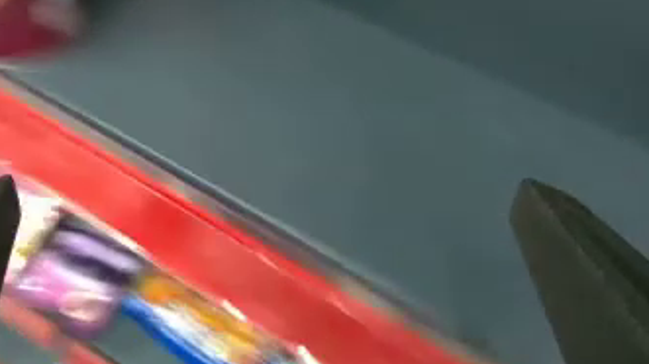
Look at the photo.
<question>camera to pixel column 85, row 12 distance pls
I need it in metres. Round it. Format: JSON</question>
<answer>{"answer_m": 0.33}</answer>
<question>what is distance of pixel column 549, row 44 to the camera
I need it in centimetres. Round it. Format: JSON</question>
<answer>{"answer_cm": 36}</answer>
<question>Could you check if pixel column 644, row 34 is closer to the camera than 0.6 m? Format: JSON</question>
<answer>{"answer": true}</answer>
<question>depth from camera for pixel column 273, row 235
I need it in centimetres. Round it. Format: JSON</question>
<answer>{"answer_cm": 26}</answer>
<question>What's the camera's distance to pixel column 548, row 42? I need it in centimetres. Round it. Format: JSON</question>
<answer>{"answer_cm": 36}</answer>
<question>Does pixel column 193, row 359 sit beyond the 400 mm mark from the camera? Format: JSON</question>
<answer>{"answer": true}</answer>
